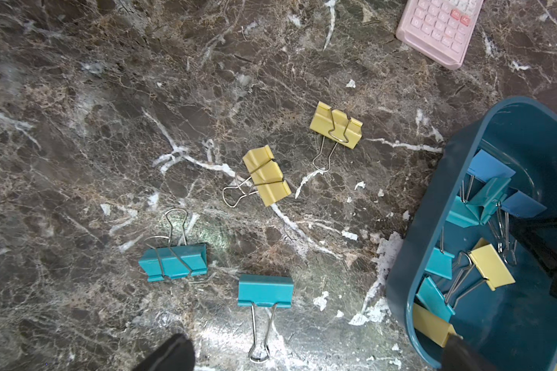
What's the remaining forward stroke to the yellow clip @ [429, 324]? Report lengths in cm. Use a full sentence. Along the gripper's pointing direction, the yellow clip @ [429, 324] lies ahead of the fingertips by 10.7 centimetres.
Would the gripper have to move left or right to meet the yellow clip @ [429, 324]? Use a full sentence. Relative to my fingers, the yellow clip @ [429, 324] is on my right.
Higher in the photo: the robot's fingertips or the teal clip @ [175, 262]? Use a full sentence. The teal clip @ [175, 262] is higher in the photo.
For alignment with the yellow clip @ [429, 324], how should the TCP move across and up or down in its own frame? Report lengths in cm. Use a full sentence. In the tool frame, pointing the fingers straight at the yellow clip @ [429, 324] calls for a shift of 10.9 centimetres right and 12.0 centimetres down.
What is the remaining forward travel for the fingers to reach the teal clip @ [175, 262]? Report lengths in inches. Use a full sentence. Ignoring sideways offset, the teal clip @ [175, 262] is ahead of the fingertips along the gripper's axis by 4.6 inches.
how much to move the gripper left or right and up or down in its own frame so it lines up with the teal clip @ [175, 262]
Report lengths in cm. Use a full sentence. In the gripper frame, pointing the fingers straight at the teal clip @ [175, 262] calls for a shift of 12.1 centimetres left and 5.7 centimetres down.
